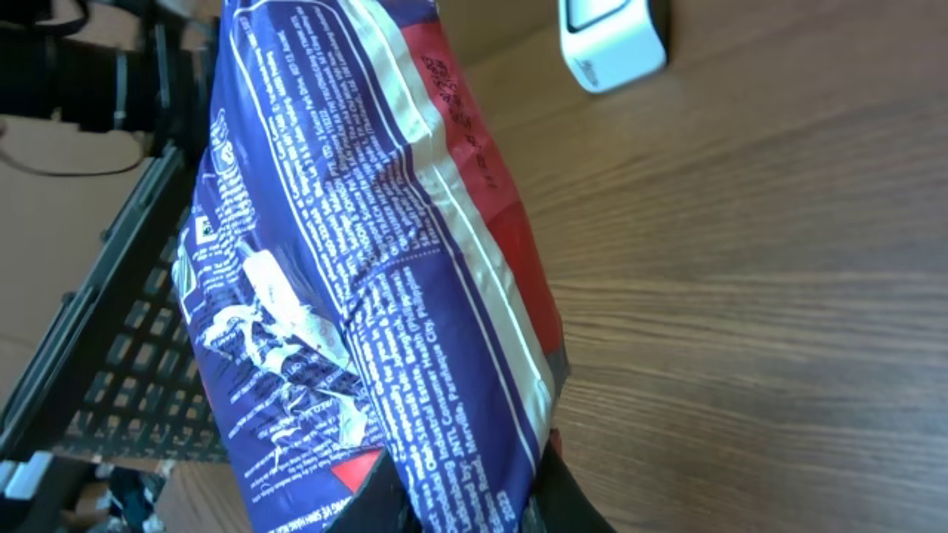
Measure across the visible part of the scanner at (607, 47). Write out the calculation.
True size: about 10.2 cm
Endpoints: (560, 47), (670, 47)
Apparent size = 670 - 560 = 110 px
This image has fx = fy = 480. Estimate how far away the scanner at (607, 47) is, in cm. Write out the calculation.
Distance = focal length * true size / apparent size = 480 * 10.2 / 110 = 44.5 cm
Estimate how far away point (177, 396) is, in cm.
48.9
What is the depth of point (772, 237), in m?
0.318
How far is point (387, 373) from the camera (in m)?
0.066
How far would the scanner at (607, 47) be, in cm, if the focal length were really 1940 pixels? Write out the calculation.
Distance = focal length * true size / apparent size = 1940 * 10.2 / 110 = 179.9 cm
